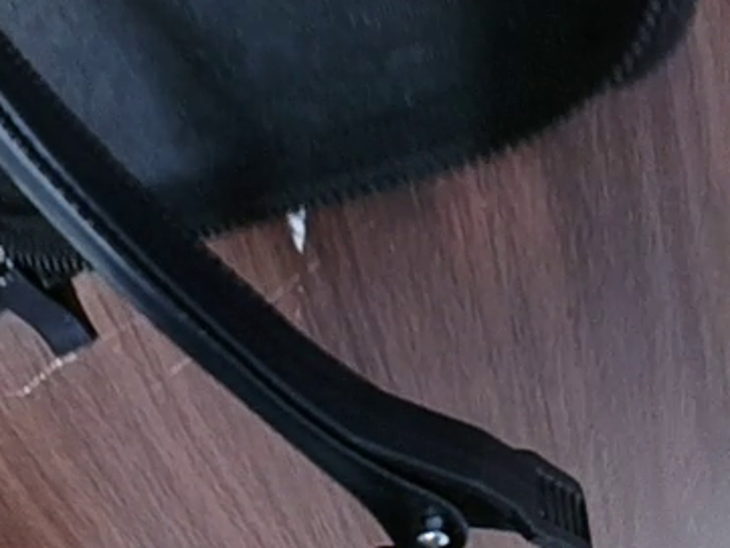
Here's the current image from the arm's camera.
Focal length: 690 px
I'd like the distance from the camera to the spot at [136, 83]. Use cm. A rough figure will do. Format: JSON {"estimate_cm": 9}
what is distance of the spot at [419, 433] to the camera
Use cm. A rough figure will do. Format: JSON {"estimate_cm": 8}
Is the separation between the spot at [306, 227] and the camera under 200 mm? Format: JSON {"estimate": true}
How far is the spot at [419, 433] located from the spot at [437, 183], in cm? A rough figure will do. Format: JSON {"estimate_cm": 5}
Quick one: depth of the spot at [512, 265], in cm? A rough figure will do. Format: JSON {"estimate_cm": 13}
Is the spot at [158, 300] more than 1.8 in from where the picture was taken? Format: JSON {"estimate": true}
